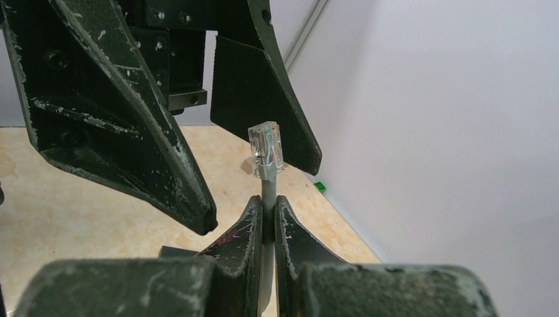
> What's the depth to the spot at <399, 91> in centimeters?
74.4 cm
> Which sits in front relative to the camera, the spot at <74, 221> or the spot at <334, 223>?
The spot at <74, 221>
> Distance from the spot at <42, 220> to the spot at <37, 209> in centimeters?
2.3 cm
